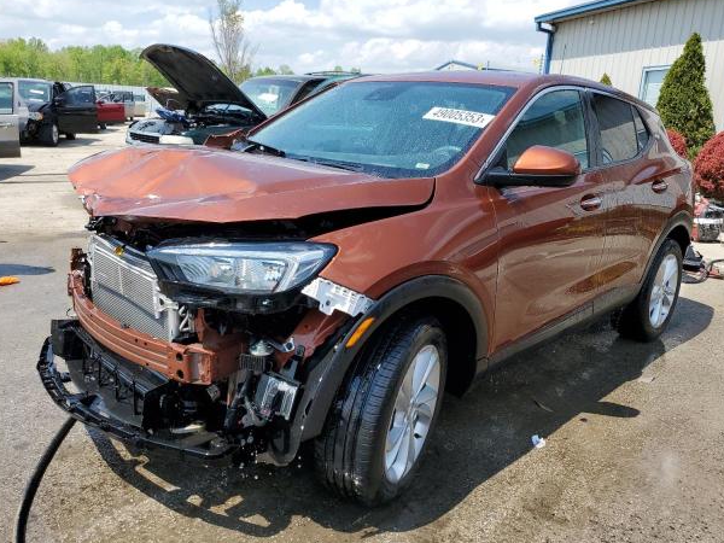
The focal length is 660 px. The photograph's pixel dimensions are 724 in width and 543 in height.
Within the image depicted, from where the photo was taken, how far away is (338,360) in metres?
2.27

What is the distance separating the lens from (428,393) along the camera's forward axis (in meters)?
2.85

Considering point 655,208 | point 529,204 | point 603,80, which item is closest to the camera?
point 529,204

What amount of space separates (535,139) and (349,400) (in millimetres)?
1730

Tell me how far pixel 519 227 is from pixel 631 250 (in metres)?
1.54

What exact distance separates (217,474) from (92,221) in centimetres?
125

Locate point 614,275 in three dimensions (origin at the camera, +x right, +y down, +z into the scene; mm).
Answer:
(1583, 26, 4102)

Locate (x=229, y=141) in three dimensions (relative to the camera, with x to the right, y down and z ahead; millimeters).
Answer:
(-761, -748, 3813)

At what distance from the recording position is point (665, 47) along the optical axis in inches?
536

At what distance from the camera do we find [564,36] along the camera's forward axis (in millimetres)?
16974

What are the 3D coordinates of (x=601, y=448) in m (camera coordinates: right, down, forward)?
(1.24, 0.92, 3.40)

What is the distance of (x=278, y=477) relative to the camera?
2950mm

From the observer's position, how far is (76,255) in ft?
10.5

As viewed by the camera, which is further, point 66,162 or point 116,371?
point 66,162

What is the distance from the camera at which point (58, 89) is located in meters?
18.9

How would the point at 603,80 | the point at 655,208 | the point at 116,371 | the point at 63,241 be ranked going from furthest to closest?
the point at 603,80
the point at 63,241
the point at 655,208
the point at 116,371

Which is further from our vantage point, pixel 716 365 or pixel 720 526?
pixel 716 365

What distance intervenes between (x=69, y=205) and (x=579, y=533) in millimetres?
9036

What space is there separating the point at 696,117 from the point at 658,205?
9538 mm

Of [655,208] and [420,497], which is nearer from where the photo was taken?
[420,497]

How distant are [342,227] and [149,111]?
42.9m

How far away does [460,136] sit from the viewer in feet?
10.0

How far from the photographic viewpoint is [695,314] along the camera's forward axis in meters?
5.89
